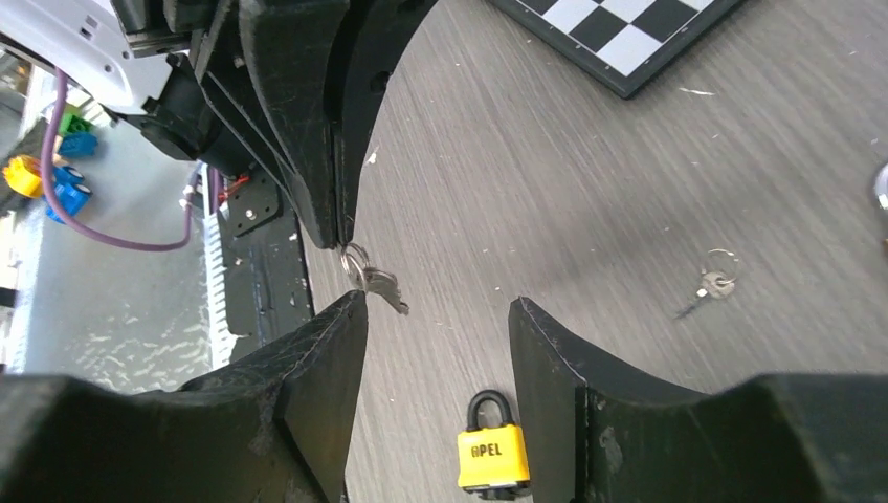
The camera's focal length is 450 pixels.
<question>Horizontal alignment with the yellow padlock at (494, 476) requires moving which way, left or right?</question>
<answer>right</answer>
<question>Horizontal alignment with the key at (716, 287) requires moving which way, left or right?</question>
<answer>right</answer>
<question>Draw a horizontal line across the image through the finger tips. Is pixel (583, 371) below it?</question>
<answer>yes</answer>
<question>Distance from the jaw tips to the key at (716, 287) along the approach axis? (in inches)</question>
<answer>3.5</answer>
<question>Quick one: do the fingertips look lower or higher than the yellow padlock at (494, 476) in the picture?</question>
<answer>higher</answer>
